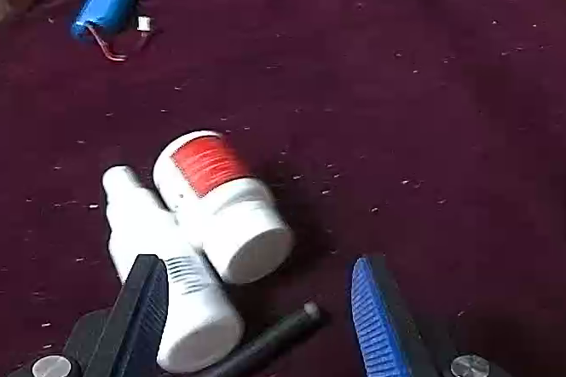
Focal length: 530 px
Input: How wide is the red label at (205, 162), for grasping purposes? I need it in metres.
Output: 0.021 metres
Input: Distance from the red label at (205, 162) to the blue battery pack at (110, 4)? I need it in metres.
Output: 0.205 metres
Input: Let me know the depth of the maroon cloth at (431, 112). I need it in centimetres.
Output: 22.3 centimetres
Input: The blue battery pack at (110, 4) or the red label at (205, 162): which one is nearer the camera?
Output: the red label
